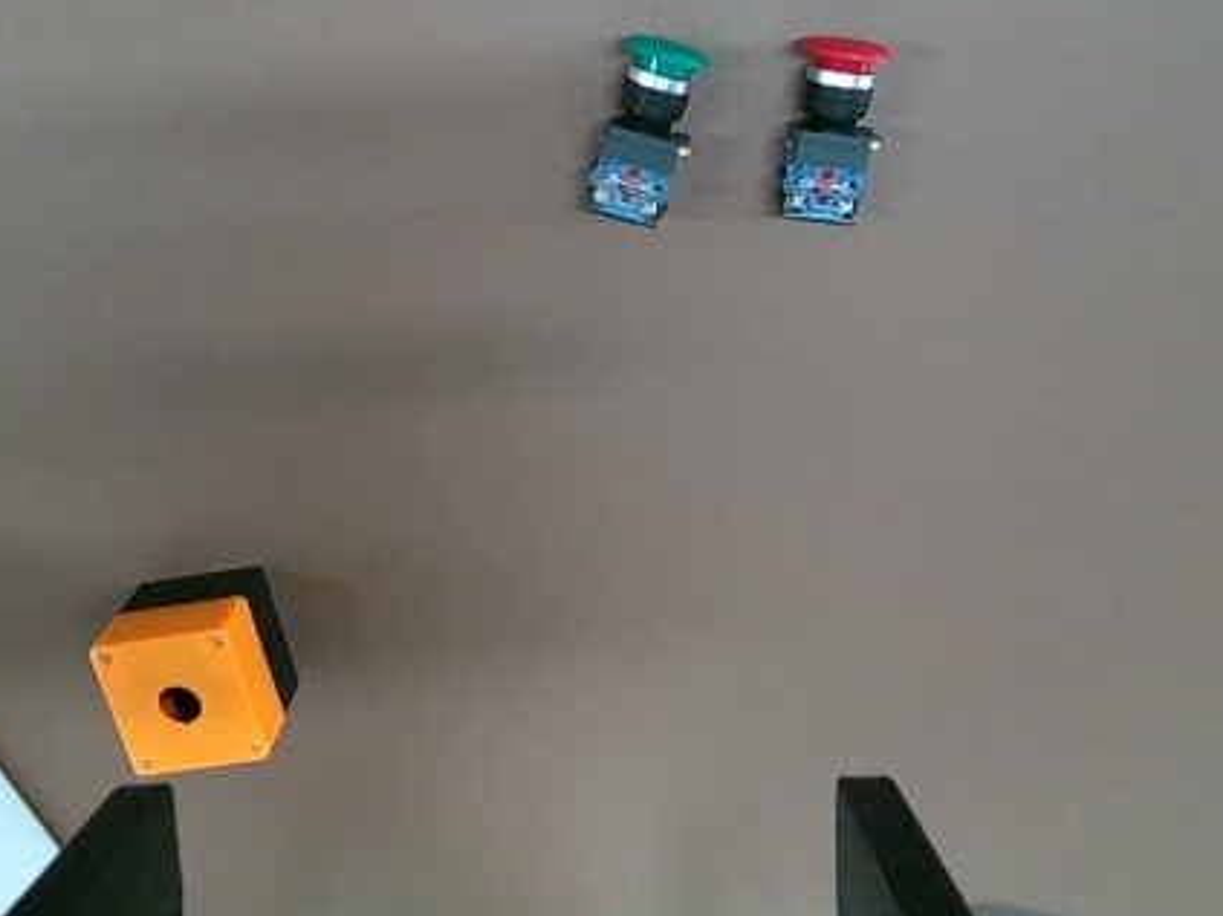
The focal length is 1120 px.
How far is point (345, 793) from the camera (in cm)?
65.1
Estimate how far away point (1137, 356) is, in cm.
54.7
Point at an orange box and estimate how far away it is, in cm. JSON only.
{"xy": [192, 663], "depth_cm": 54.8}
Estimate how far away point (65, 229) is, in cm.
53.9
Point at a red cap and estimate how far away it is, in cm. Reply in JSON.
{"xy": [837, 53], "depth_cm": 47.5}
